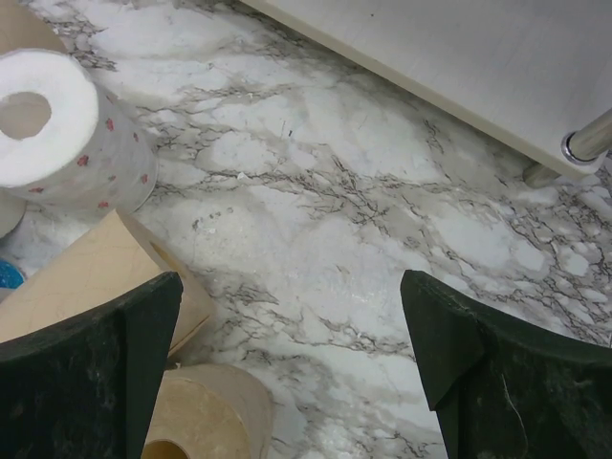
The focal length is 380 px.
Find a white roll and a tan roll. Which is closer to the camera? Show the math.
White roll: at (75, 155), depth ≈ 26.0 cm
Tan roll: at (213, 408), depth ≈ 22.9 cm
Compare the depths: 22.9 < 26.0
Answer: tan roll
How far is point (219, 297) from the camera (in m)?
0.349
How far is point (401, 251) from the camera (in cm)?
35.7
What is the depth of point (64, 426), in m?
0.076
